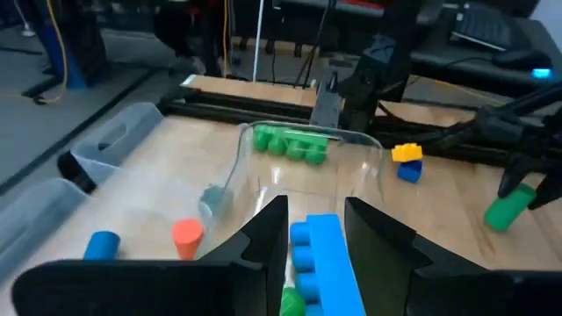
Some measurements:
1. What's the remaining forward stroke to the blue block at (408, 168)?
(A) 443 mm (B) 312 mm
B
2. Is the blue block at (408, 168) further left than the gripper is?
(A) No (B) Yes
A
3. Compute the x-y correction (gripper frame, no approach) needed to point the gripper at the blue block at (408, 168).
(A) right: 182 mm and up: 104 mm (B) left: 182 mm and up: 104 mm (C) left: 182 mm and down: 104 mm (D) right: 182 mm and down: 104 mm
D
